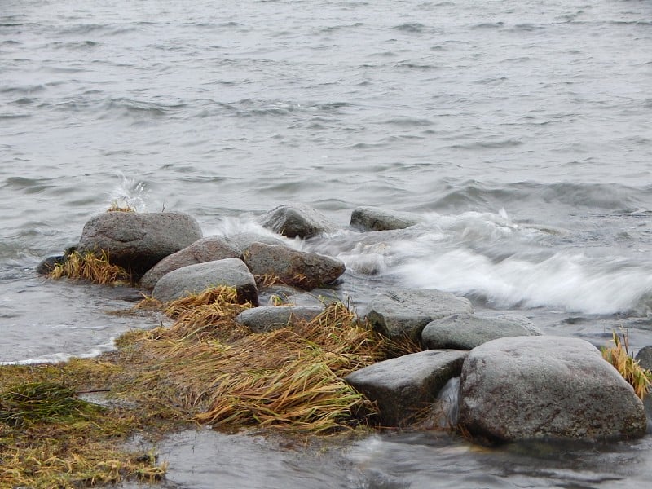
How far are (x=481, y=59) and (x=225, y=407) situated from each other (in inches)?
1472

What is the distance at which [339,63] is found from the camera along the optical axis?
4781 centimetres

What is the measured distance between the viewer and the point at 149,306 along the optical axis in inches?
603

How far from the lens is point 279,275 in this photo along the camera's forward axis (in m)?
17.3

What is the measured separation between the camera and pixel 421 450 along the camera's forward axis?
963 centimetres

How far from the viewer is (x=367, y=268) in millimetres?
18953

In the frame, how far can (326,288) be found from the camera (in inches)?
689

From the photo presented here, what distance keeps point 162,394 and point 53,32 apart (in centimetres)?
5340

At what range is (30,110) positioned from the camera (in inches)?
1572

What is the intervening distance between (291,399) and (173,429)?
2.81 feet

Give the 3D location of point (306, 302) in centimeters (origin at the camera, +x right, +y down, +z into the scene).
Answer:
(-19, 54, 1617)

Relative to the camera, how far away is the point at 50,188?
27.3 metres

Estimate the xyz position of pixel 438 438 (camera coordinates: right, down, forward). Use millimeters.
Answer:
(648, 1116, 9937)

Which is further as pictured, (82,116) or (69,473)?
(82,116)

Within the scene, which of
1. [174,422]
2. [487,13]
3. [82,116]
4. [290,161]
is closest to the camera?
[174,422]

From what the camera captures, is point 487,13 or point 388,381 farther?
point 487,13

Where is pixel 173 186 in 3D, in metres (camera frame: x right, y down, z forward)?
(-2.44, -0.93, 27.58)

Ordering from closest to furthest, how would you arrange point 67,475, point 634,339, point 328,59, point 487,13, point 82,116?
1. point 67,475
2. point 634,339
3. point 82,116
4. point 328,59
5. point 487,13

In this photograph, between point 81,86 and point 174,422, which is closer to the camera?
point 174,422

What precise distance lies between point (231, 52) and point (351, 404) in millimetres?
42906

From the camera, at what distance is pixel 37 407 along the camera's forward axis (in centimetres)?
996

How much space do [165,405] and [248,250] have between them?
744 cm

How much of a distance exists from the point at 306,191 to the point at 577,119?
29.2 ft
